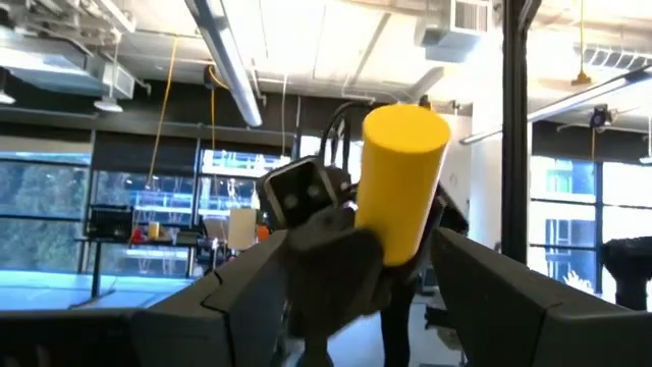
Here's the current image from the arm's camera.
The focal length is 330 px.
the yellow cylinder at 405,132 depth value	4.2 inches
